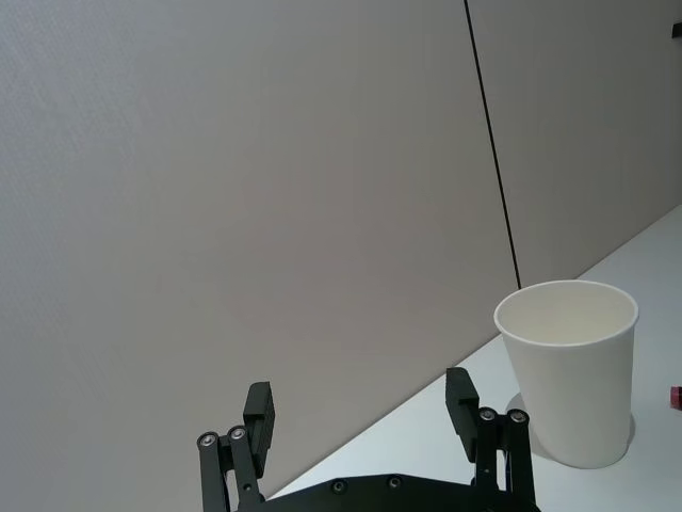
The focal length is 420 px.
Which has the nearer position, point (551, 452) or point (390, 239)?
point (551, 452)

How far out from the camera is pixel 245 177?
0.322m

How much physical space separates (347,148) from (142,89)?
6.48 inches

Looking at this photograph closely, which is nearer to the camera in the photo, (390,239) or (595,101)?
(390,239)

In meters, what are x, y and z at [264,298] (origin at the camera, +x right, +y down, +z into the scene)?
(-0.062, 0.039, 0.336)

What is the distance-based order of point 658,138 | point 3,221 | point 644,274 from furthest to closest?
point 658,138, point 644,274, point 3,221

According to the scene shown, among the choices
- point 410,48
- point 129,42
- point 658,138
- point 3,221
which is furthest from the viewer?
point 658,138

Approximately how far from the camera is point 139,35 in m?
0.279

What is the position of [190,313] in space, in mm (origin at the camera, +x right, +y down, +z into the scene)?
(-112, 47, 308)

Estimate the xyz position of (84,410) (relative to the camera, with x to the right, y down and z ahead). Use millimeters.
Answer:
(-172, 107, 276)

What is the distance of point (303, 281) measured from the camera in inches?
13.87

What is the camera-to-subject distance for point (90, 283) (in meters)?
0.274

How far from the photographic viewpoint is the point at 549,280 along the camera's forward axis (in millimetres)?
520

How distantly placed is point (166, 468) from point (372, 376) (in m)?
0.185

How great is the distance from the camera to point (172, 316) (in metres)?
0.301

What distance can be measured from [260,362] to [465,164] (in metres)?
0.281

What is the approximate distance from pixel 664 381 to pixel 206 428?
0.377 m

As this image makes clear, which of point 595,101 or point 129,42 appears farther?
point 595,101

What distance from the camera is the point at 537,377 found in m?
0.268

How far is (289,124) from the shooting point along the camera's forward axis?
33.7 centimetres

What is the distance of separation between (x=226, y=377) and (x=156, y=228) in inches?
4.88

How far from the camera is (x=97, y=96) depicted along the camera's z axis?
270 millimetres

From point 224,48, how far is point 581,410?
1.149 feet
